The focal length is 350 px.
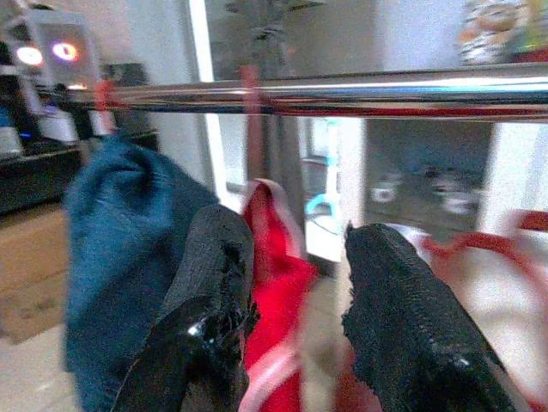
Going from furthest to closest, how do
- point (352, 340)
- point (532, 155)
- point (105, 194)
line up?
1. point (532, 155)
2. point (105, 194)
3. point (352, 340)

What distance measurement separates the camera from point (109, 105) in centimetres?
29.1

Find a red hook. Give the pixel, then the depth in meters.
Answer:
(105, 92), 0.289 meters

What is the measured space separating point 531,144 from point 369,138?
340 millimetres

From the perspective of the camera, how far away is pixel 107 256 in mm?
257

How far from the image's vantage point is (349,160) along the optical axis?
32.09 inches

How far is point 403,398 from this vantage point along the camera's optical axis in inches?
2.57

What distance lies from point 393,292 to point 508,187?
2.148ft

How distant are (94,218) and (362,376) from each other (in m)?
0.252

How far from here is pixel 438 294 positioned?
2.61 inches

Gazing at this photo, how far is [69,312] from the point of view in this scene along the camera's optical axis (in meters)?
0.238

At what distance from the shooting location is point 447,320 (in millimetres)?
62

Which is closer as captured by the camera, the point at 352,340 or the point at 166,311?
the point at 166,311

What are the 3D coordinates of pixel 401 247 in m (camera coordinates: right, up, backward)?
(0.030, -0.010, -0.084)

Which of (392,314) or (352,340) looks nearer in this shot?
(392,314)

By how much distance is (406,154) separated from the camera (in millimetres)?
831

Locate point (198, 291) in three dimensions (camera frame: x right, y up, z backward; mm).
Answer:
(-14, -16, -65)
